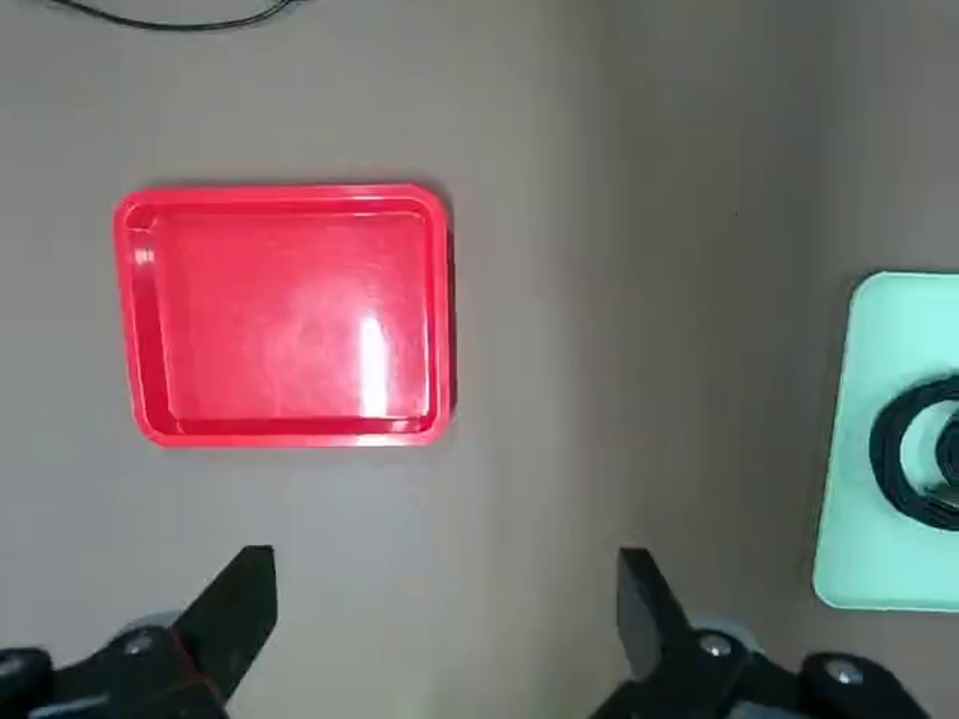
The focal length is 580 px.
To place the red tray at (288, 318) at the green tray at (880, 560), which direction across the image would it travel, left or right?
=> Right.
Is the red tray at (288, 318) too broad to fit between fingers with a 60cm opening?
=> No.
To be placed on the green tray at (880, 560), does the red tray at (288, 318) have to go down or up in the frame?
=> Down.
